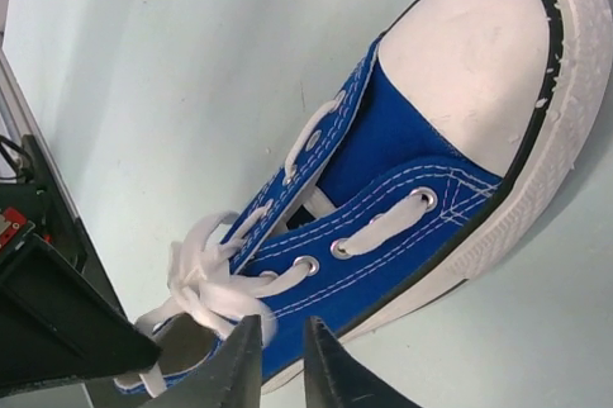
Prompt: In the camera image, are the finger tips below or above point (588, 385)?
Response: above

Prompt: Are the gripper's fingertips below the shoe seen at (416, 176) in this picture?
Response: yes

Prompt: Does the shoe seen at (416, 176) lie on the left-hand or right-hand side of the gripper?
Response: right

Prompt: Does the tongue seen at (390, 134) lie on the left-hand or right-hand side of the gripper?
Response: right

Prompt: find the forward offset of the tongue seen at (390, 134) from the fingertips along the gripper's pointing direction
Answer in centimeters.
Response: 6.1 cm

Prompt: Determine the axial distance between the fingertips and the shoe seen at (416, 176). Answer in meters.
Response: 0.045 m

